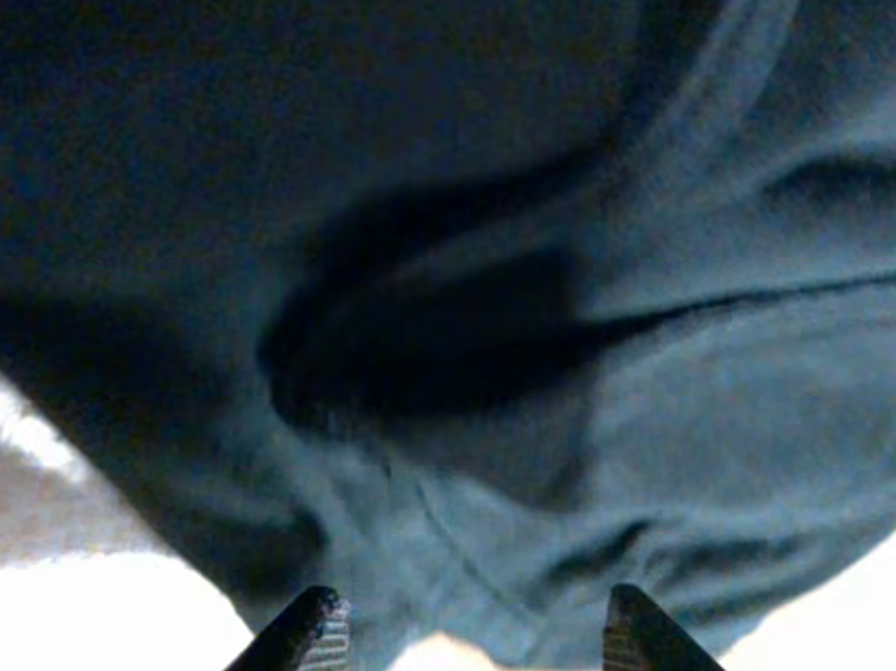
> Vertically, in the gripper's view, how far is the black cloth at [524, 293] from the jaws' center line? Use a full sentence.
From the hand camera's perspective, the black cloth is offset from the gripper centerline by 43mm up.
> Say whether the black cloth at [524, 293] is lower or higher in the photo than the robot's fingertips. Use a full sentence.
The black cloth at [524, 293] is higher in the photo.
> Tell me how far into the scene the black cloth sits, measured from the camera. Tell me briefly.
The black cloth lies at roughly 85mm from the camera.
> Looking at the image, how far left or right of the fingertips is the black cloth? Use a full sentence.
Measured left/right from the fingertips, the black cloth sits 9mm right.
